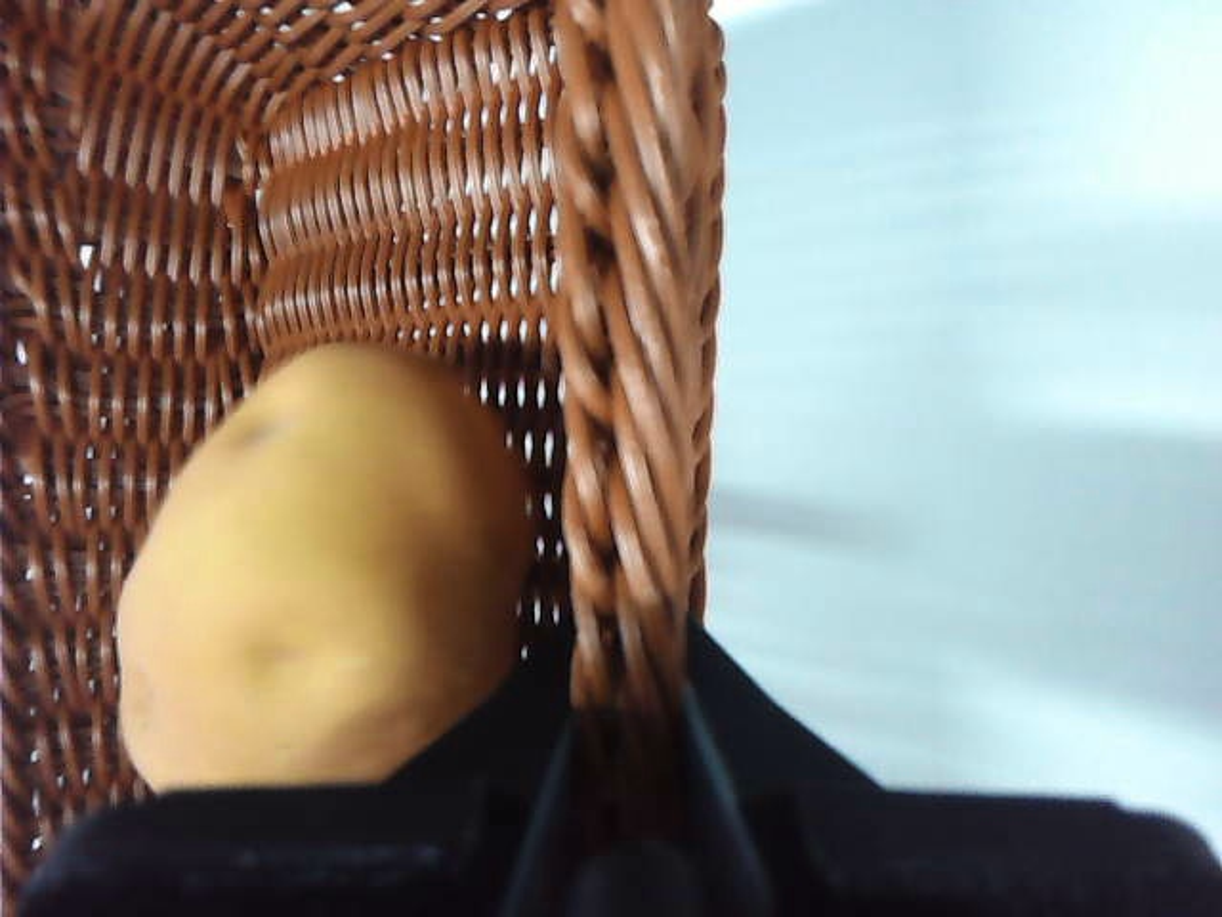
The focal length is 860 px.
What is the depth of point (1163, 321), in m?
0.232
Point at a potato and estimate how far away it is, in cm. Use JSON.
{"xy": [317, 564], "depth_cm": 13.0}
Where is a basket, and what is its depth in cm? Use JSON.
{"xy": [629, 344], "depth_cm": 9.6}
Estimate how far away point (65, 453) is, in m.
0.207
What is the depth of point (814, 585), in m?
0.269
